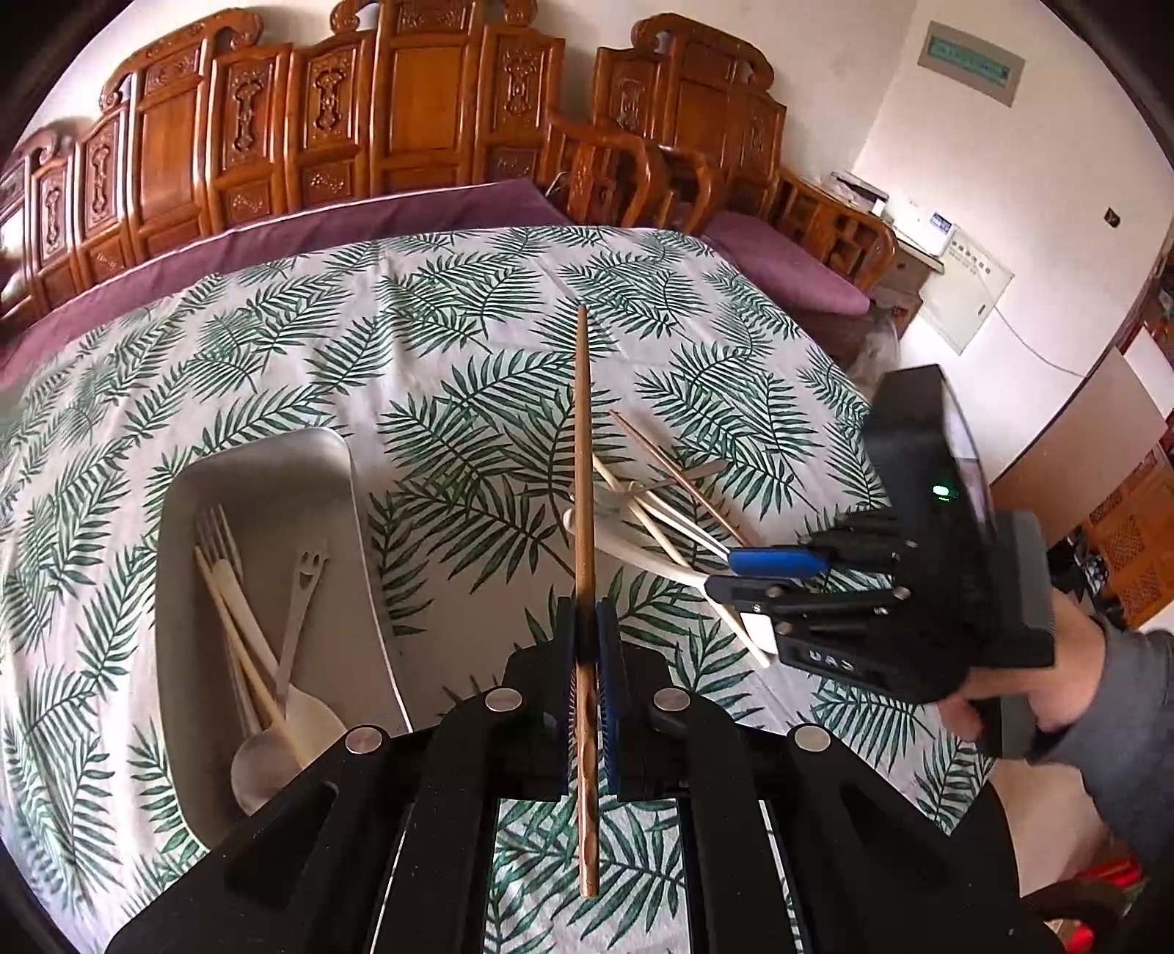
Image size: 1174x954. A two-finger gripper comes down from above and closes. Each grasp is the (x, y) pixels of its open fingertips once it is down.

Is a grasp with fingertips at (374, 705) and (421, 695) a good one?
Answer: No

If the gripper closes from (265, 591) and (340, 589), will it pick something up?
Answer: No

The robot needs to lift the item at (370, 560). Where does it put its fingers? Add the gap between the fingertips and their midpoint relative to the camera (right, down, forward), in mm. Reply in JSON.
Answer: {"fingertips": [[353, 611], [397, 600]], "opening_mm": 25, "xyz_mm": [-112, 56, 216]}

